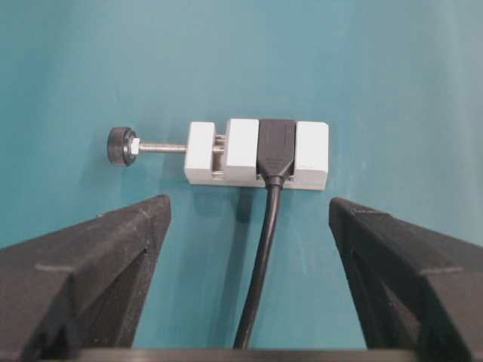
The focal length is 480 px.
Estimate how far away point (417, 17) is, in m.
0.265
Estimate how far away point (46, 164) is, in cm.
23.9
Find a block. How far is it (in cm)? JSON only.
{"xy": [309, 151], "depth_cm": 20.9}
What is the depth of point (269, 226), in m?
0.200
